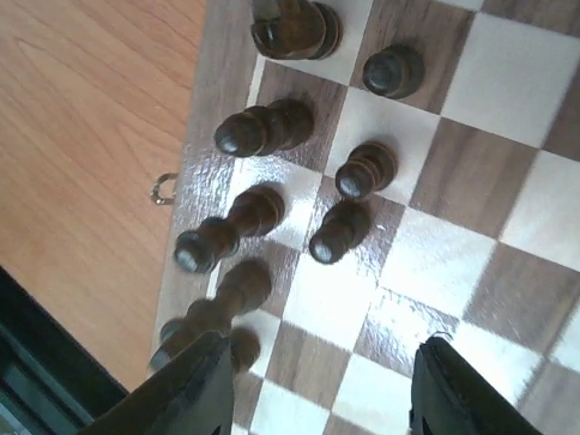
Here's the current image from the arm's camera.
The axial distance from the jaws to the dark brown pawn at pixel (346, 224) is 5.7 cm.
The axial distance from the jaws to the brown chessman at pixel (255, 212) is 6.4 cm.
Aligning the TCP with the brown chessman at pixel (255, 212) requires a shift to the left.
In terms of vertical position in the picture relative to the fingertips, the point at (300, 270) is further up.
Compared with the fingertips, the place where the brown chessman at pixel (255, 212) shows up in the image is higher.
